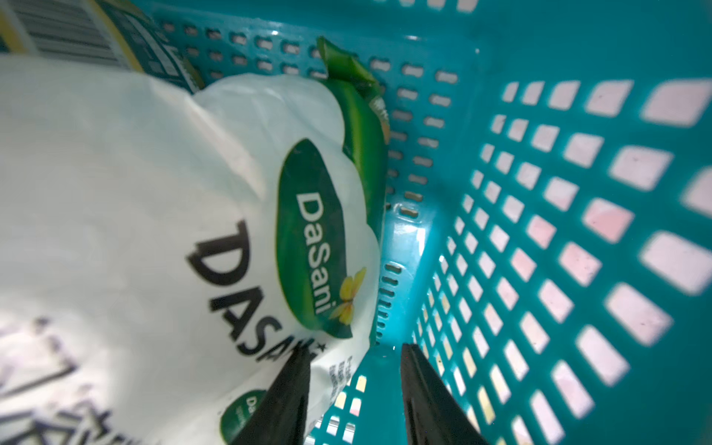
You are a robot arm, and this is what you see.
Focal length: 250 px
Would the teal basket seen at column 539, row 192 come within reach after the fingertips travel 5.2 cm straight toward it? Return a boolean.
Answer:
False
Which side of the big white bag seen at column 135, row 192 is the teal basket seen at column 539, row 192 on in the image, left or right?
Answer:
right
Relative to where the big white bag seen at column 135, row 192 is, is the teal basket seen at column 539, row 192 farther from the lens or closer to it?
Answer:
farther
